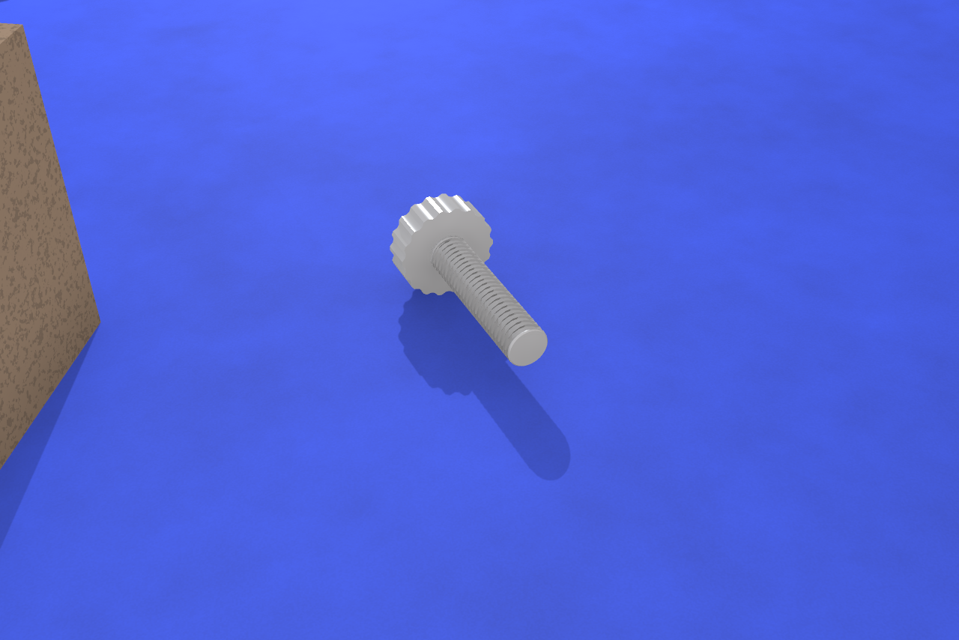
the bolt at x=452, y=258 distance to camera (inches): 16.9
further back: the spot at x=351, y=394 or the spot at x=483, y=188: spot at x=483, y=188
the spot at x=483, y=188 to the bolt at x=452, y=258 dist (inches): 3.7
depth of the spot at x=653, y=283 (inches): 18.1
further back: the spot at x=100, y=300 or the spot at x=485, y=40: spot at x=485, y=40
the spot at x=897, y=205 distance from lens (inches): 19.8
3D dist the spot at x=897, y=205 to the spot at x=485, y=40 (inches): 9.8
